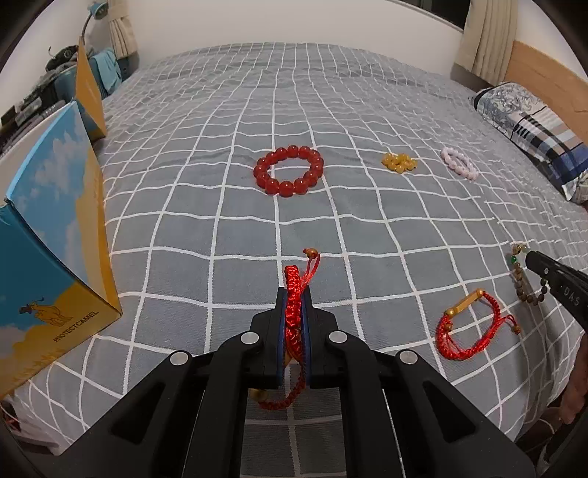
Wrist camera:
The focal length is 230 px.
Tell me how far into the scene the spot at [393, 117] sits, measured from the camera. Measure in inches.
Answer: 14.2
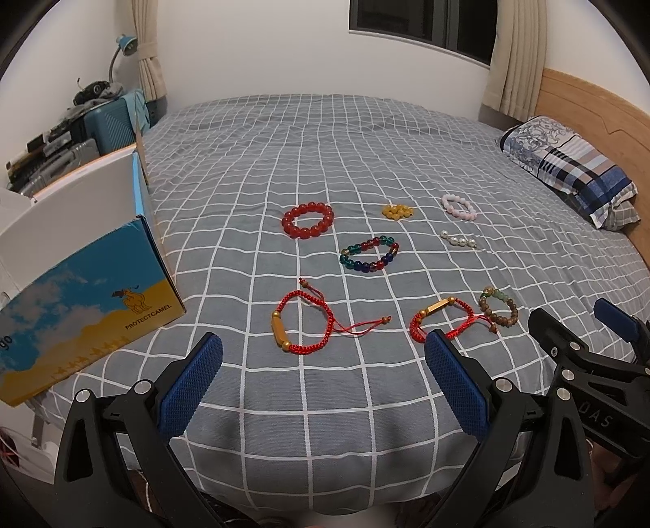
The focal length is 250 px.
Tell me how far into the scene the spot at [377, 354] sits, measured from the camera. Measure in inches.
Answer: 7.8
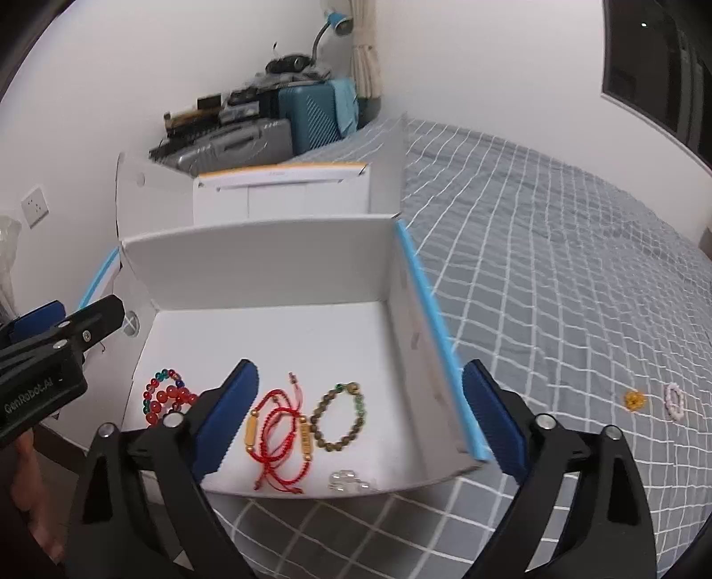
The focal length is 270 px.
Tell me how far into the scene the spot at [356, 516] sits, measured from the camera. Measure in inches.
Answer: 6.6
